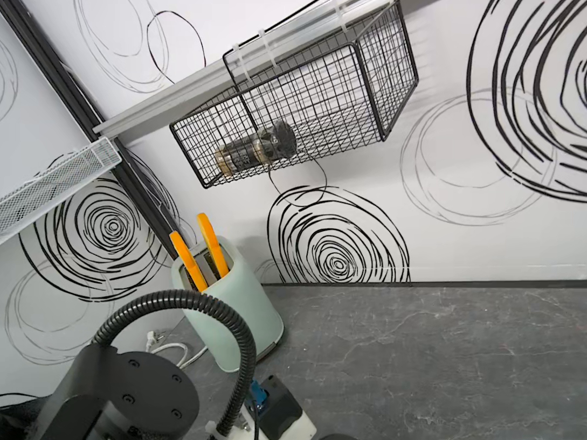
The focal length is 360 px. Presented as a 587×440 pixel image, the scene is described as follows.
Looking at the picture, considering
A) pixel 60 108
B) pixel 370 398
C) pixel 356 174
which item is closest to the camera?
pixel 370 398

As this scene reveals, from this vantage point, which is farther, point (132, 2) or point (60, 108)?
point (60, 108)

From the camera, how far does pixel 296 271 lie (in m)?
0.79

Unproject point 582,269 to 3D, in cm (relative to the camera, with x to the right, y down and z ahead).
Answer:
(41.0, 6.6, 49.0)

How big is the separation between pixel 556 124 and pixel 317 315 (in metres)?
0.47

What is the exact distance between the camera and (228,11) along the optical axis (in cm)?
56.6

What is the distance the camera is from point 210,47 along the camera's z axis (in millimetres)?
610

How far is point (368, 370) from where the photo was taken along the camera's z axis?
1.726 ft

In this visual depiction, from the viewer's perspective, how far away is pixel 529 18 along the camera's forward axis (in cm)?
40.2

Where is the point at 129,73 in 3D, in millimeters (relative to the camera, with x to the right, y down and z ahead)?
(-300, -247, 715)

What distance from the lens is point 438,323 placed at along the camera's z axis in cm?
53.4

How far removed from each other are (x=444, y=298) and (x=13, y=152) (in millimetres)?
799

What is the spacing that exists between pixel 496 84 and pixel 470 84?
30 mm

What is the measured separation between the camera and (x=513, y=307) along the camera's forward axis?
49.1 cm

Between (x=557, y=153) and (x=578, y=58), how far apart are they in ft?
0.33

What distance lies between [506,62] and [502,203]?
17.3 centimetres

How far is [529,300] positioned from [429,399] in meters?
0.20

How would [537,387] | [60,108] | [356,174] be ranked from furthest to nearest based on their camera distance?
[60,108]
[356,174]
[537,387]

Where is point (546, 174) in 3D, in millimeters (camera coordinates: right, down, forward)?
(327, -53, 461)

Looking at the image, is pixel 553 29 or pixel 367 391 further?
pixel 367 391

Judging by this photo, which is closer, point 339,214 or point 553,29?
point 553,29

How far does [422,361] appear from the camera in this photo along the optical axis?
1.613ft

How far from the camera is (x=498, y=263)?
0.55m
